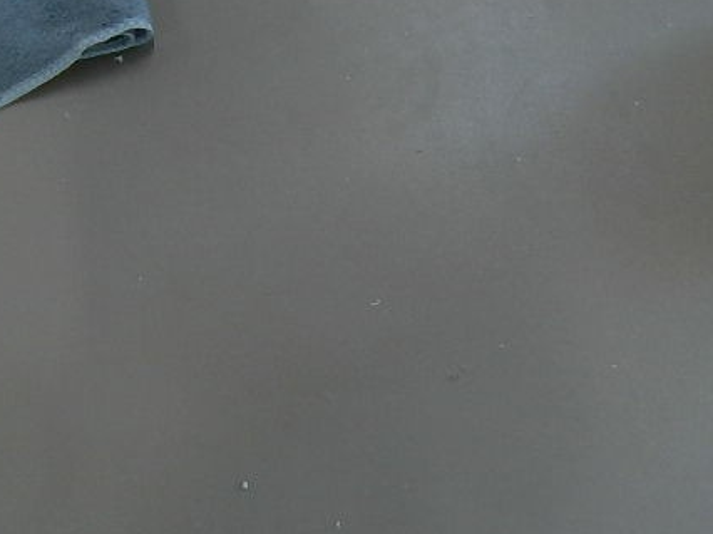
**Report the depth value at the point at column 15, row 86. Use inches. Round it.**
14

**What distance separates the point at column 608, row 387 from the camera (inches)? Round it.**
13

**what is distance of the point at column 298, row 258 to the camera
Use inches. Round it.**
14

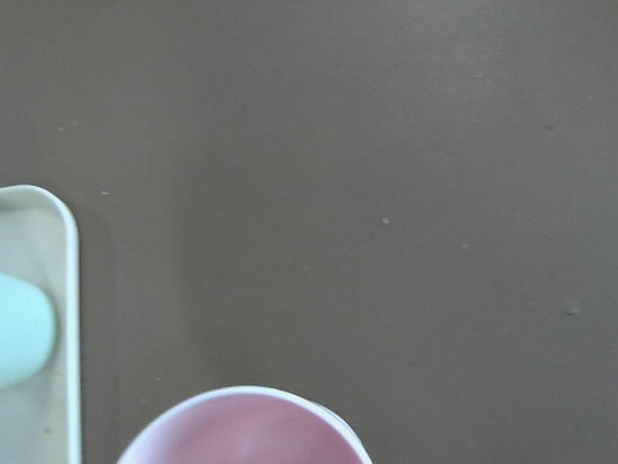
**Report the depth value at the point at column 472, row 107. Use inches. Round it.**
11

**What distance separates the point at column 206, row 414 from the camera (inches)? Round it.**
8

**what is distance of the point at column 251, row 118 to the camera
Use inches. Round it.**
12

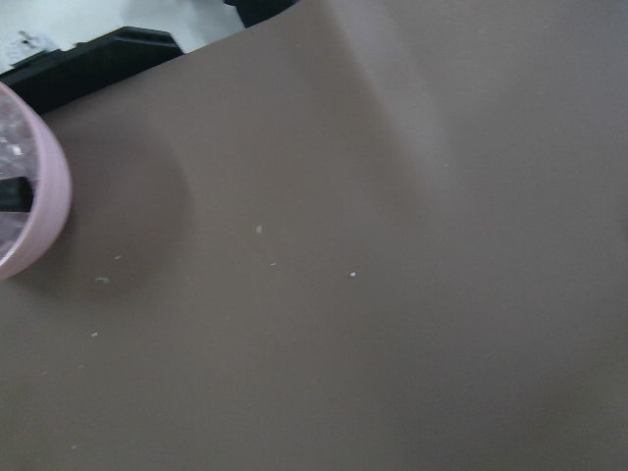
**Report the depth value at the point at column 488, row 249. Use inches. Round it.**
17

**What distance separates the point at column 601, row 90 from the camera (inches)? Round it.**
17

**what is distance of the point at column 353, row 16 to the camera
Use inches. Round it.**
18

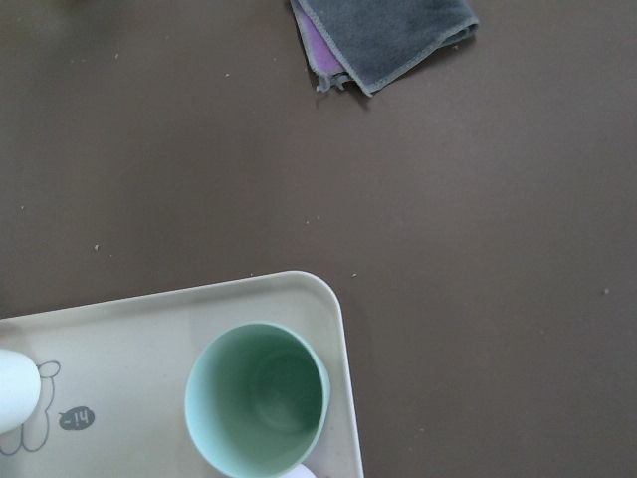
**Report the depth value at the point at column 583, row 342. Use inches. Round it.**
12

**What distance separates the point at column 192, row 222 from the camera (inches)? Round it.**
14

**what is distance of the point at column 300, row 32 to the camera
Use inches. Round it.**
15

